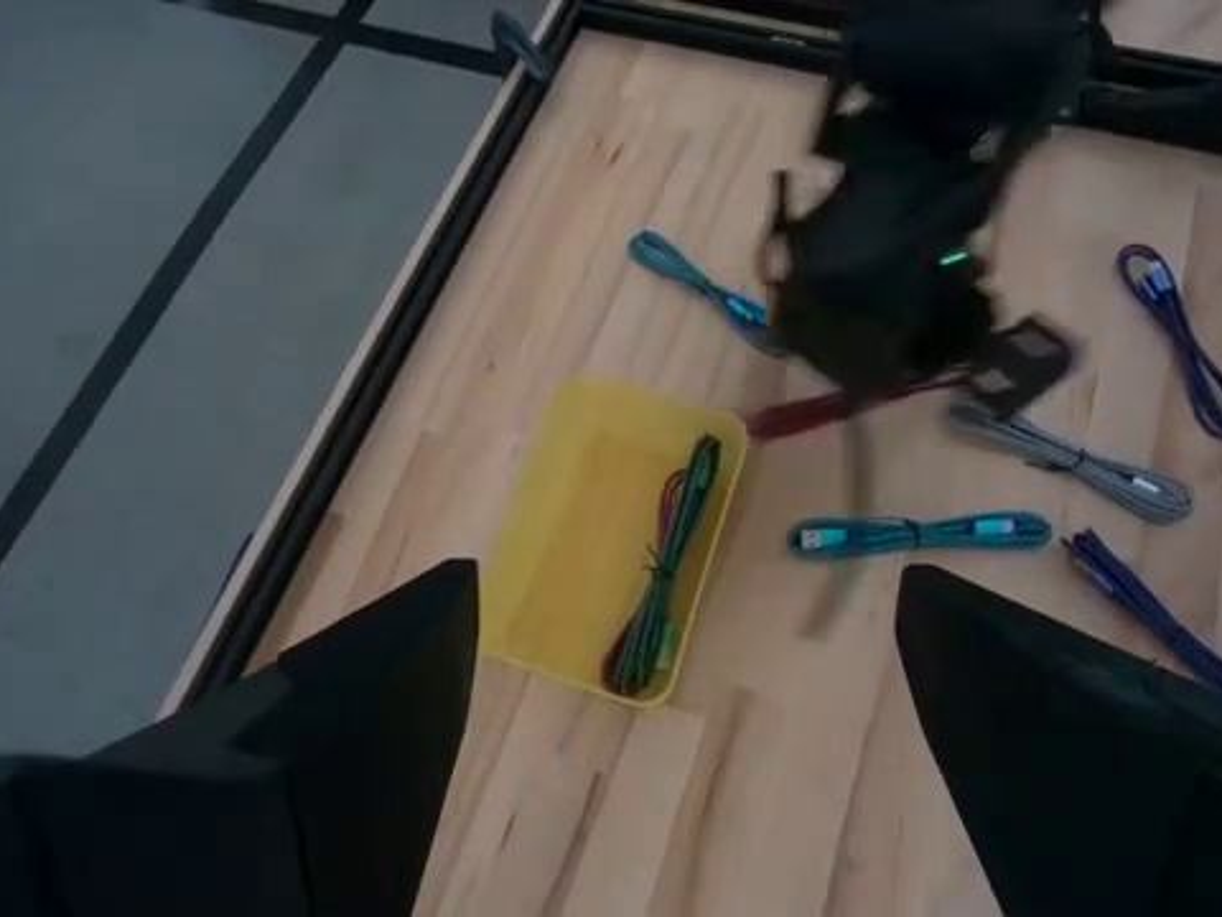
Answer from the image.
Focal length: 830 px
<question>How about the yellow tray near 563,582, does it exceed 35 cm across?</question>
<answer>No</answer>
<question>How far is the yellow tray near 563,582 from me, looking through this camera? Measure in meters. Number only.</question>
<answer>0.547</answer>
